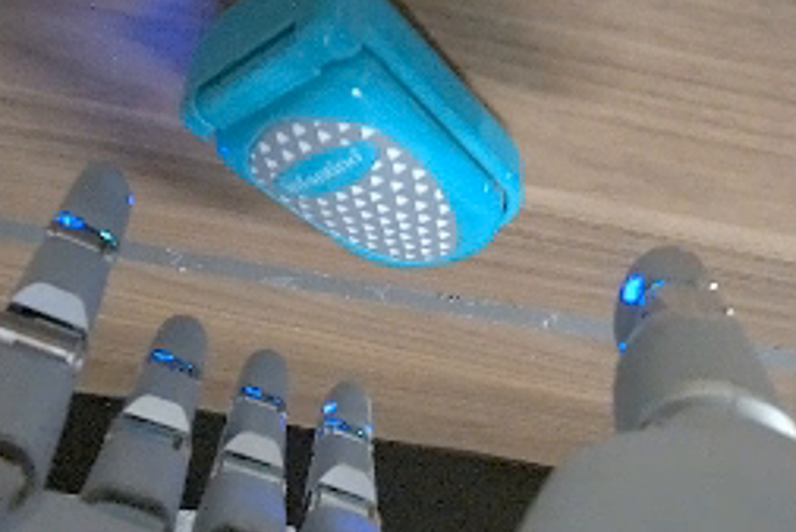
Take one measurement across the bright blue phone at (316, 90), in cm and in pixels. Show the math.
Physical size ~ 8.0 cm
Edge pixels: (229, 3), (476, 250)
Size in the image = sqrt((476 - 229)**2 + (250 - 3)**2) = 349 px
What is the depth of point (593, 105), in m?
0.18
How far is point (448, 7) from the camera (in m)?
0.16
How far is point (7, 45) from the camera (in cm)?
18.8
